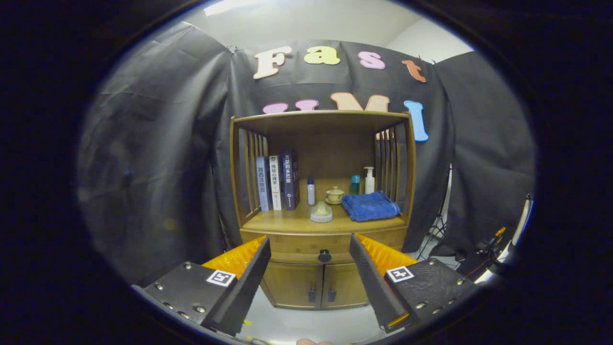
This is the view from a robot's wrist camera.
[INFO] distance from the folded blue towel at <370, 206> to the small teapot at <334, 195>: 21 cm
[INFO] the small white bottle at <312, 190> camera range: 70 cm
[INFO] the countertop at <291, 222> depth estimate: 51 cm
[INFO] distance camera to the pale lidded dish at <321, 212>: 51 cm
